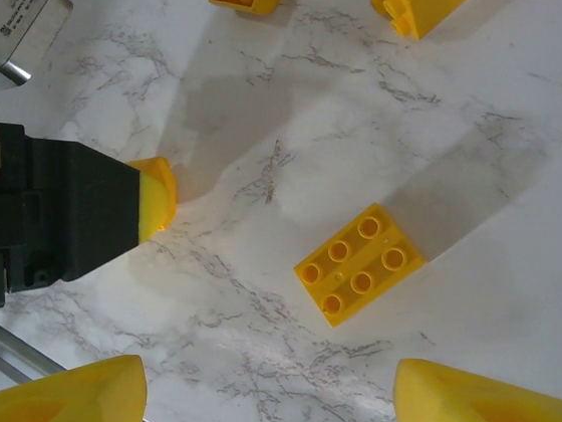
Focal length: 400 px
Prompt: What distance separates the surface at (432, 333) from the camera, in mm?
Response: 169 mm.

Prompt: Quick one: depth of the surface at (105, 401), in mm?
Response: 71 mm.

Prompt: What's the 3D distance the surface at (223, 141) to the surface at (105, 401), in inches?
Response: 6.8 in.

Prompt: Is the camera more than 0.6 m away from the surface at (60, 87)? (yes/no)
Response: No.

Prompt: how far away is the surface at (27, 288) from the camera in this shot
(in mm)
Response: 154 mm.

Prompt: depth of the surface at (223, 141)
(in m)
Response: 0.227 m.

